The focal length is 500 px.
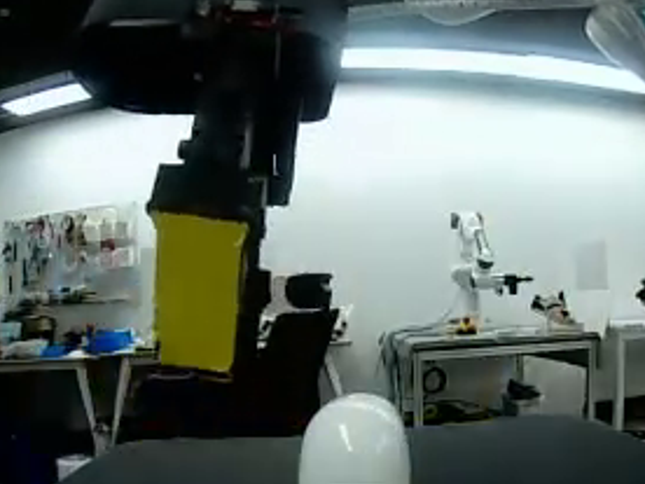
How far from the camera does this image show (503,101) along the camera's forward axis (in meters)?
3.33

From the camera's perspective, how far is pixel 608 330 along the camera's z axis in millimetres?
2588

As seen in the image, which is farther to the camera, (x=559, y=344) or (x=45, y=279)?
(x=45, y=279)

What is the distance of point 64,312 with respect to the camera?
3120 millimetres

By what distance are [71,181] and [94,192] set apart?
0.24m

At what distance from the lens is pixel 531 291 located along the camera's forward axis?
2.79 meters

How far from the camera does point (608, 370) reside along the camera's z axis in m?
2.80

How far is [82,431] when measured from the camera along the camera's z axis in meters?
2.67

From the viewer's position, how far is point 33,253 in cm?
320.4

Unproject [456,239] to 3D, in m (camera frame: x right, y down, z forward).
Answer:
(0.865, -0.028, 3.126)

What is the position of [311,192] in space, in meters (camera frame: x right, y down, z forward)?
(-0.070, -0.322, 3.215)

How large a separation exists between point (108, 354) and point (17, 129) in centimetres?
220.2

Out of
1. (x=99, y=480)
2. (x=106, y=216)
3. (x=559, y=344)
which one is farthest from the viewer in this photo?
(x=106, y=216)

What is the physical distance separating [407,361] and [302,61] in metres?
2.25

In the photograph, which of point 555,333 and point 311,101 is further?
point 555,333

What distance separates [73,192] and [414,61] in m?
2.50

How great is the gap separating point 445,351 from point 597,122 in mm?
2394

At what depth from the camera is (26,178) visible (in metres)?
3.32

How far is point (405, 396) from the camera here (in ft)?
8.08

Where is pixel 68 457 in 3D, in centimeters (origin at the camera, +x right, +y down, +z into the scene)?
(-145.8, 112.8, 231.6)

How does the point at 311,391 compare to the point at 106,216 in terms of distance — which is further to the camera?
the point at 106,216

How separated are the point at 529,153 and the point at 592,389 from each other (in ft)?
5.76

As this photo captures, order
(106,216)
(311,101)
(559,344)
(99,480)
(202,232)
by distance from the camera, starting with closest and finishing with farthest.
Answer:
1. (202,232)
2. (311,101)
3. (99,480)
4. (559,344)
5. (106,216)
